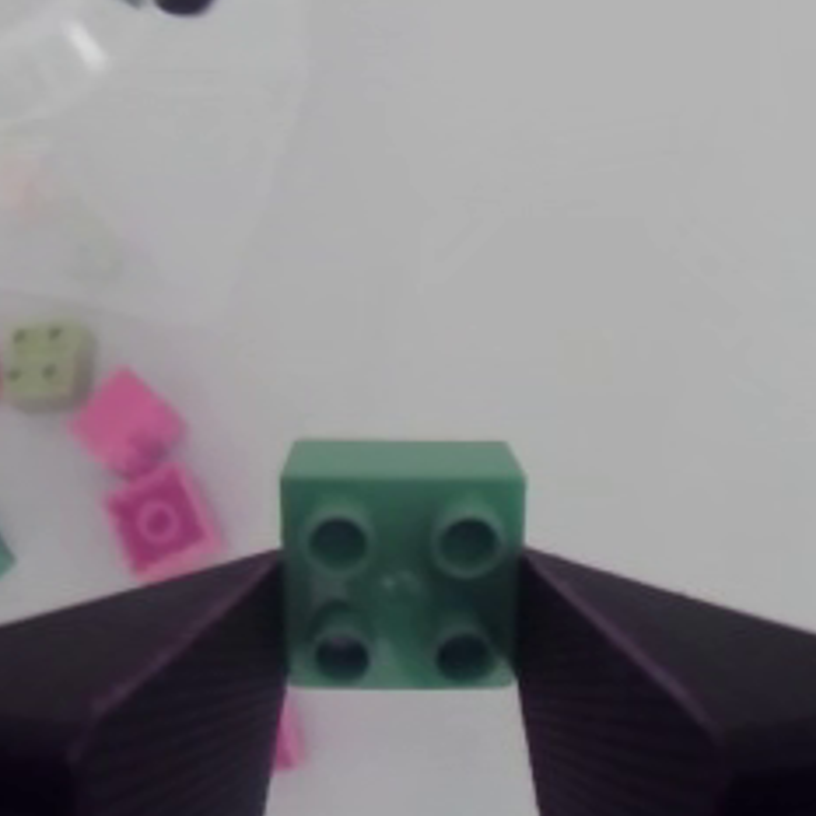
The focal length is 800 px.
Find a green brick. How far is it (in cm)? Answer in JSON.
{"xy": [404, 572], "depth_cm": 9.8}
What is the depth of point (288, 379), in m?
0.294
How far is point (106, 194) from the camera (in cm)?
21.7
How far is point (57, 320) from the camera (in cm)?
31.2
